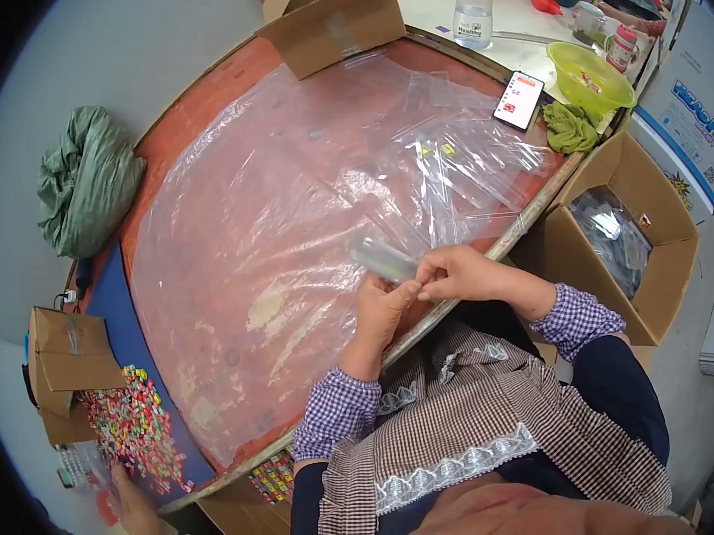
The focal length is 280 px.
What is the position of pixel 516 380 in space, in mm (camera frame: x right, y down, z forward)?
(168, 123, 240)

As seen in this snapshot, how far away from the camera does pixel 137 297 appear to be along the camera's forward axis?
1.891 ft

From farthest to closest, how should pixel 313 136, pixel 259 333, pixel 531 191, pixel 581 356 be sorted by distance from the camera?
pixel 313 136, pixel 259 333, pixel 531 191, pixel 581 356

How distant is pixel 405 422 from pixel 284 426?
0.789 feet

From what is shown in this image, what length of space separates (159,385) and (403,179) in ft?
2.40

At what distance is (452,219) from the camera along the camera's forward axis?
1.352ft

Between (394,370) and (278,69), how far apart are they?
2.732ft

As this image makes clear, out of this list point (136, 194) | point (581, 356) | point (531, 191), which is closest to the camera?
point (581, 356)

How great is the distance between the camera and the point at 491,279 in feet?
0.93

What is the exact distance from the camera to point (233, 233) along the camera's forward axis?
52.2 cm

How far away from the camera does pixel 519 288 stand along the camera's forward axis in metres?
0.27

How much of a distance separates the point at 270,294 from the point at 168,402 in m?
0.42

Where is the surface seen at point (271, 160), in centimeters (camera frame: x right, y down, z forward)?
(-18.5, -22.6, 53.6)

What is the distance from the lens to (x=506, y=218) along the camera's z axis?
388mm

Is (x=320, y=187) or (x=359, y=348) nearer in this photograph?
(x=359, y=348)

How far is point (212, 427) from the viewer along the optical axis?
446 millimetres

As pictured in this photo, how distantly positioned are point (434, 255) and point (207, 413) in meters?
0.54

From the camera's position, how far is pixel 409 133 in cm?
45.5

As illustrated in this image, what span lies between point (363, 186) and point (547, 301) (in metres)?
0.34

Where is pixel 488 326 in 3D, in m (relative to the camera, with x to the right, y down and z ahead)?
(0.612, 0.279, 1.156)

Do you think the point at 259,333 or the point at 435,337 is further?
the point at 435,337

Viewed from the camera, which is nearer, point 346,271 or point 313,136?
point 346,271

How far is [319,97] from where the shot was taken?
0.56 m
